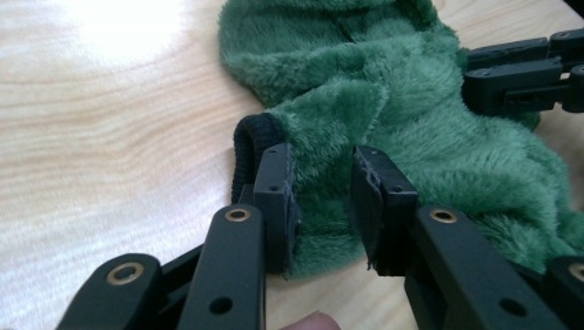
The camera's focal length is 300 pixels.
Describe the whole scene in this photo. A fuzzy green piece of fabric with a dark ribbed edge lies on a light wood-grain surface. Black gripper jaws reach in from the bottom of the view, and another black gripper is at the right, by the fabric. A fingertip is just visible at the bottom edge.
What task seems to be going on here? Handling or folding a fuzzy garment
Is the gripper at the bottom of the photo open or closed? Open
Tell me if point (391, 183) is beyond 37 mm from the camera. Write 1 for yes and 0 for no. 1
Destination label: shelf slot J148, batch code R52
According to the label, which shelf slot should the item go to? Shelf slot J148
